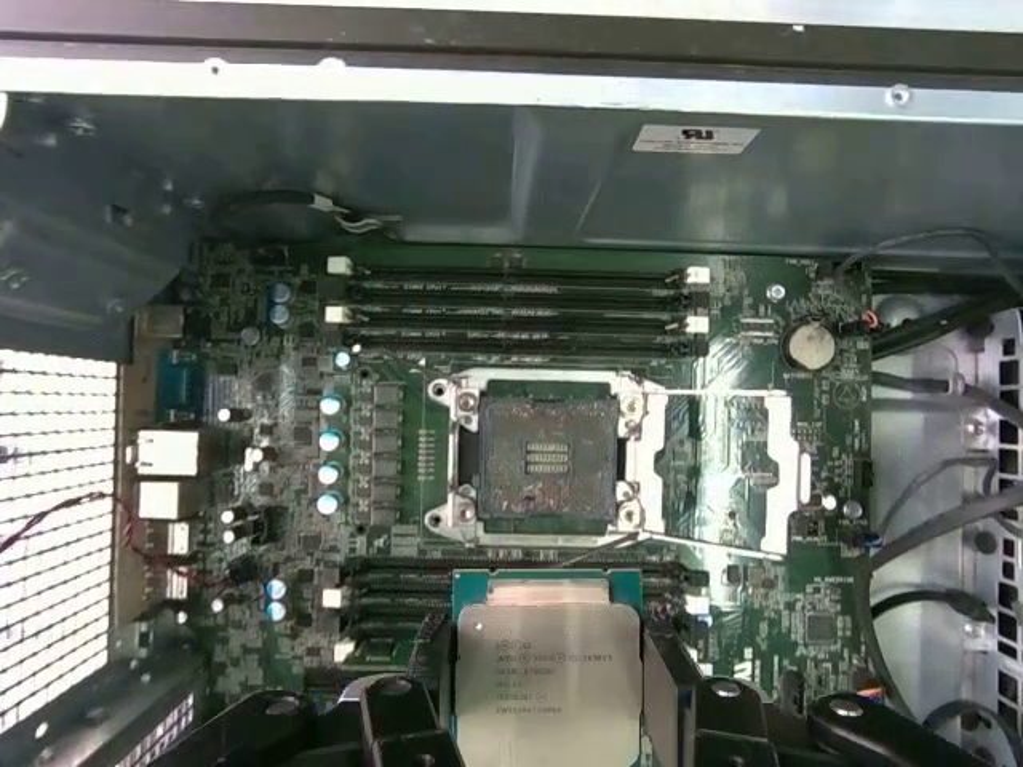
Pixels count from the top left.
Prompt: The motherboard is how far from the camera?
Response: 278 mm

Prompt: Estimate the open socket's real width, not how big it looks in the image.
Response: 86 mm

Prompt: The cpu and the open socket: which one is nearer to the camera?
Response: the cpu

